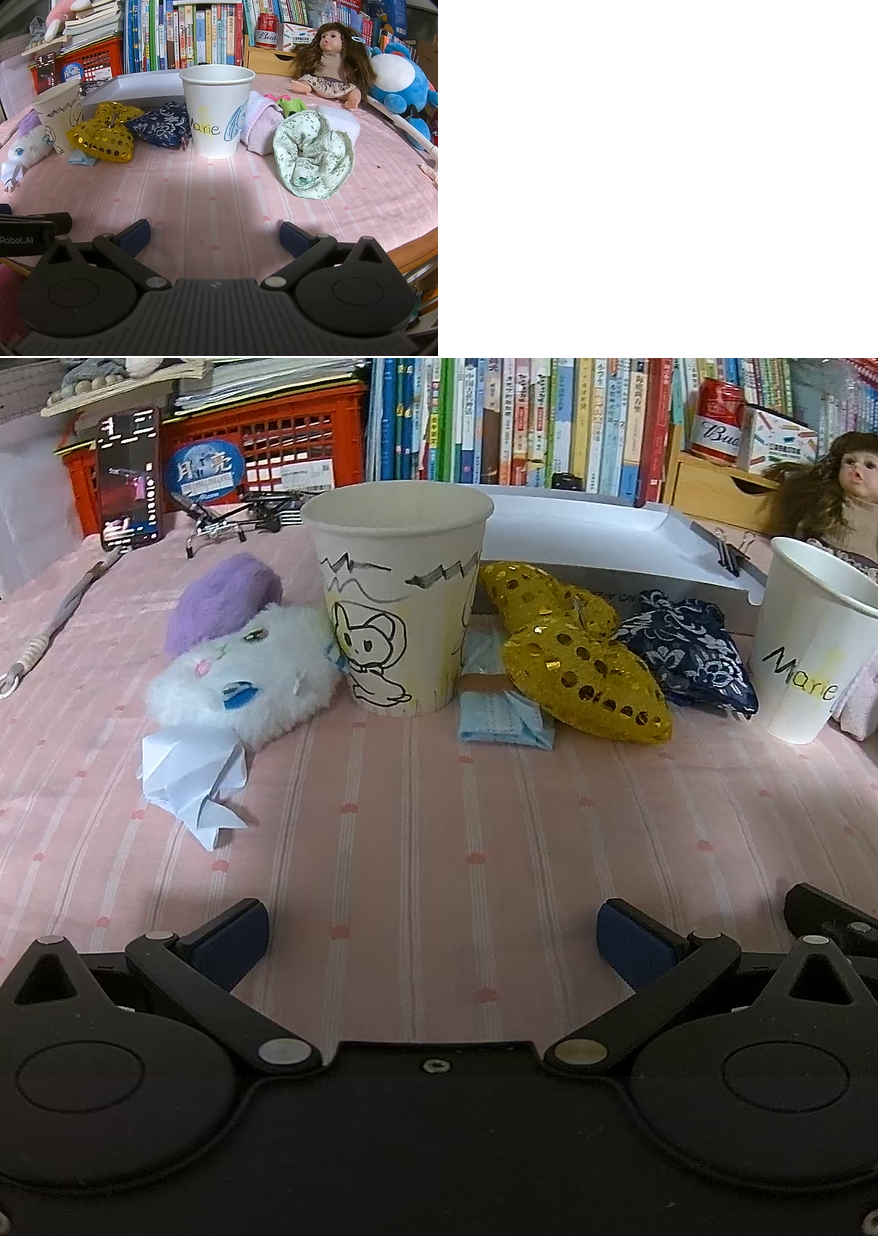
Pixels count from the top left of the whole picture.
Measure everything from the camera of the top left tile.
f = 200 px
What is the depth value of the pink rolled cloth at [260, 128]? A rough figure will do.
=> 22 cm
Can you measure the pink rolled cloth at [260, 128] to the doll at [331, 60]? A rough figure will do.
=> 39 cm
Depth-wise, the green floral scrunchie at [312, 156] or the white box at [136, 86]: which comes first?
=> The green floral scrunchie
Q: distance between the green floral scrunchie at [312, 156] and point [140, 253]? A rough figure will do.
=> 18 cm
